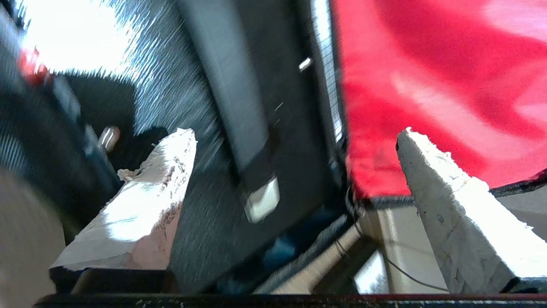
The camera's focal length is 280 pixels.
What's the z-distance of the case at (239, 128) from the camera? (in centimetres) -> Around 19.8 cm.
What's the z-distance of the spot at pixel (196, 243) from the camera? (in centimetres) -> Around 20.1 cm.
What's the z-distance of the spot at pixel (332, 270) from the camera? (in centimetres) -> Around 54.2 cm.
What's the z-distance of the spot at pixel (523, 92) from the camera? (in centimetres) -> Around 20.3 cm.
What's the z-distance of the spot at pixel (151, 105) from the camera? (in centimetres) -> Around 16.5 cm.
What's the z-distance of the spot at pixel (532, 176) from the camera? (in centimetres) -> Around 22.4 cm.
